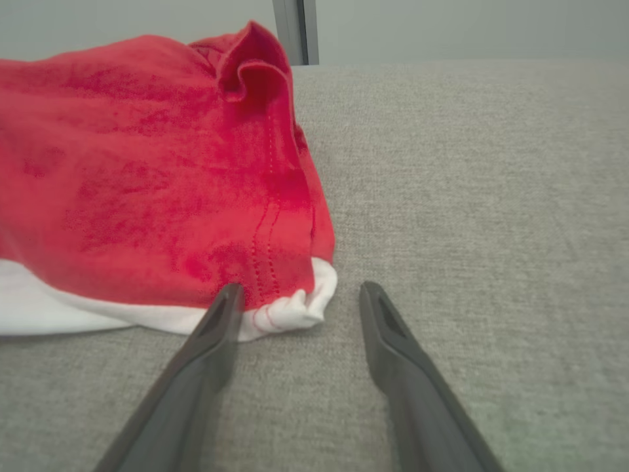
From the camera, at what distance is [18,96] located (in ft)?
0.395

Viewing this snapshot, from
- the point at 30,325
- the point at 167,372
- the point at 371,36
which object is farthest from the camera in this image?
the point at 371,36

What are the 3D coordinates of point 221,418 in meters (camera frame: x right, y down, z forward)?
(-0.023, 0.046, 0.076)

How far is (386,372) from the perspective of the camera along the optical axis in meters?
0.077

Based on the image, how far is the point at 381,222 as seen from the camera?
4.71 inches

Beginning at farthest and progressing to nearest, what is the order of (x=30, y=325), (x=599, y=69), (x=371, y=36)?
(x=371, y=36), (x=599, y=69), (x=30, y=325)

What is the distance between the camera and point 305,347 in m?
0.087

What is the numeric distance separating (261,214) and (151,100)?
0.071 m

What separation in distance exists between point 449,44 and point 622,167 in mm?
484

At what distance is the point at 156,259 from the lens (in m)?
0.101

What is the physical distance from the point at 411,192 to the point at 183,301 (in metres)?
0.093

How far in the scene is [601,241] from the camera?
0.108 metres

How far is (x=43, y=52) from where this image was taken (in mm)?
618

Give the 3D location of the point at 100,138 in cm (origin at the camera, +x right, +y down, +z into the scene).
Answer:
(-7.9, -3.6, 11.7)

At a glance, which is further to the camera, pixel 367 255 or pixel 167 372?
pixel 367 255

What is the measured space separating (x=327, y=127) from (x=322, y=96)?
0.044 meters

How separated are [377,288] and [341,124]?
10.7cm

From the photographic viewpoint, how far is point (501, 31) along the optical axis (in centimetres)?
50.8

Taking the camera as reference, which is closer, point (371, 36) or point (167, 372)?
point (167, 372)

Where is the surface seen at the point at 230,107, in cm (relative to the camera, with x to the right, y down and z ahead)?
(-3.3, -5.0, 12.7)

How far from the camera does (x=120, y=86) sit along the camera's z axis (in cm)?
13.1

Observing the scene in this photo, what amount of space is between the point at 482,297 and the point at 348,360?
0.144ft

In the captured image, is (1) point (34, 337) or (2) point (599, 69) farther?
(2) point (599, 69)
